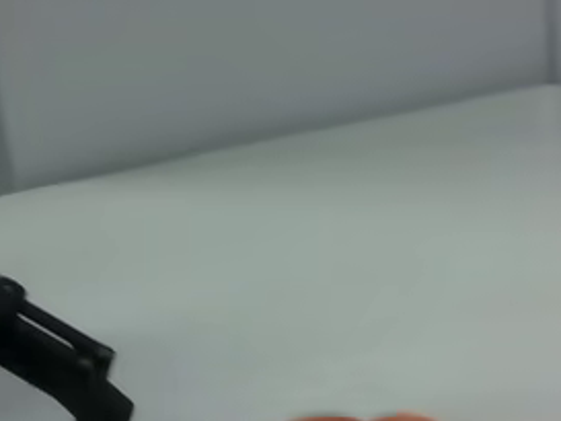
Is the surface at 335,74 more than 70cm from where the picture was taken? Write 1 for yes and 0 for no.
1

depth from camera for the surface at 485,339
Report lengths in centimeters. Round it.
About 56cm.

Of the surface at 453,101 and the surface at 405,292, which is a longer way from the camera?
The surface at 453,101.

